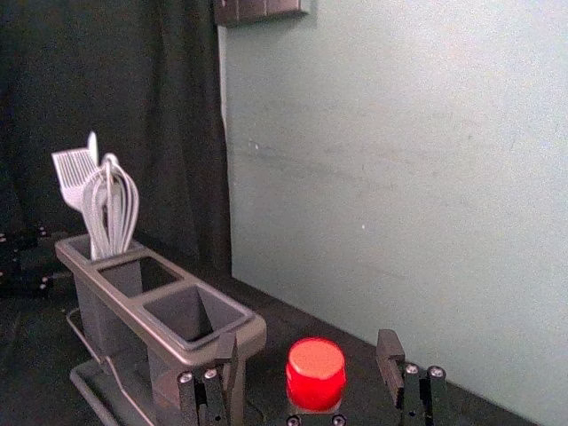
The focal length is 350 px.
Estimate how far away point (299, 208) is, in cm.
86.7
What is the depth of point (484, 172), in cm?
59.1
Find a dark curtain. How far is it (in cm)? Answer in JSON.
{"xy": [107, 89], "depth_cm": 80.4}
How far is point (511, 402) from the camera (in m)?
0.650
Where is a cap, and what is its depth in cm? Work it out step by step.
Pixel: (317, 371)
Edges: (286, 375), (346, 375)
Size in the image = 346 − 286 = 60 px
Real size ≈ 3.1 cm
Distance from the camera = focal length × real size ÷ size in the image = 350 × 3.1 ÷ 60 = 18.1 cm
